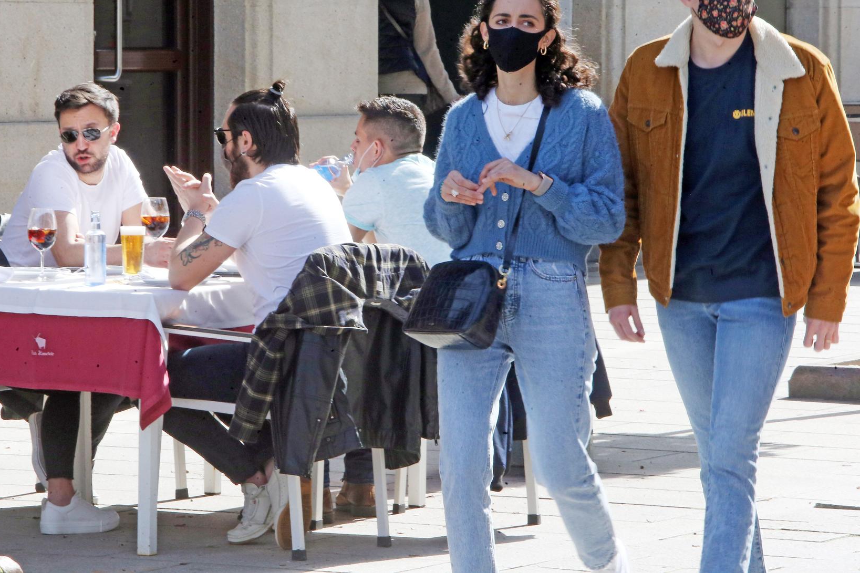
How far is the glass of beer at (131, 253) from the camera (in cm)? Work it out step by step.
Edges: (132, 225), (132, 275)
Actual size: about 17.5 cm
Apparent size = 275 - 225 = 50 px
Focal length: about 3280 px
Distance from the camera = focal length * actual size / apparent size = 3280 * 17.5 / 50 = 1148.0 cm
